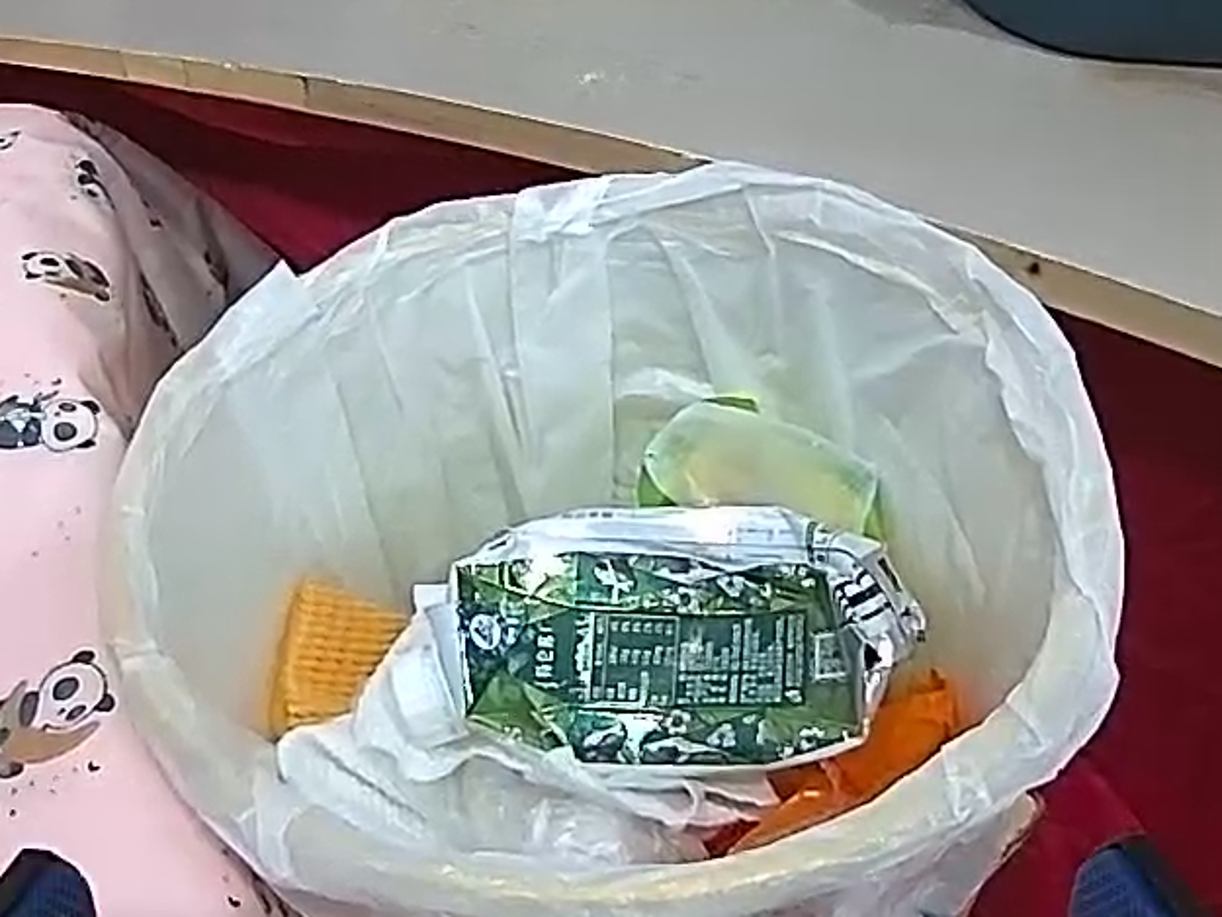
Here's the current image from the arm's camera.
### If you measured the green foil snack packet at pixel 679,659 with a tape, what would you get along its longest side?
12.8 centimeters.

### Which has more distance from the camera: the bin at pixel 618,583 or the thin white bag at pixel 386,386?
The thin white bag.

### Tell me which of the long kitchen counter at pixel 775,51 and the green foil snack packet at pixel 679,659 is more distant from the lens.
The long kitchen counter.

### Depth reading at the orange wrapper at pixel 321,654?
38.0 centimeters.

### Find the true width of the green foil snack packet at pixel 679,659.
7.4 centimeters.

